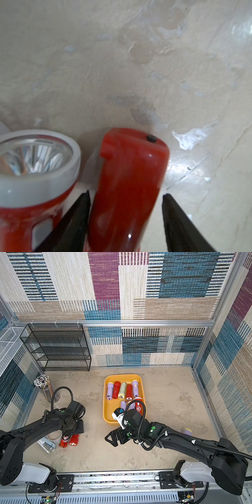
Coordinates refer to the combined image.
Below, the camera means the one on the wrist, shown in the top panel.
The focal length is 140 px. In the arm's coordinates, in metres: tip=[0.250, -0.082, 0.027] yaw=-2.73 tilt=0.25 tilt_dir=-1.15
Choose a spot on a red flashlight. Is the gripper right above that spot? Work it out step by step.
Red flashlight: at (128, 174)
Going straight down, the gripper lands at: (128, 202)
Gap right in the image: about 0.000 m
Gap up in the image: about 0.034 m
Image right, in the arm's axes = (cos(yaw), sin(yaw)) = (cos(-2.73), sin(-2.73)) = (-0.916, -0.400)
Image up, in the arm's axes = (-sin(yaw), cos(yaw)) = (0.400, -0.916)
Move = gap right * image right + gap up * image up = 0.000 * (-0.916, -0.400) + 0.034 * (0.400, -0.916) = (0.014, -0.031) m
New position = tip + move = (0.250, -0.082) + (0.014, -0.031) = (0.264, -0.113) m
Distance to move = sqrt(0.014^2 + (-0.031)^2) = 0.034 m
Lined up (within 0.02 m)? 0.034 >= 0.02, so no
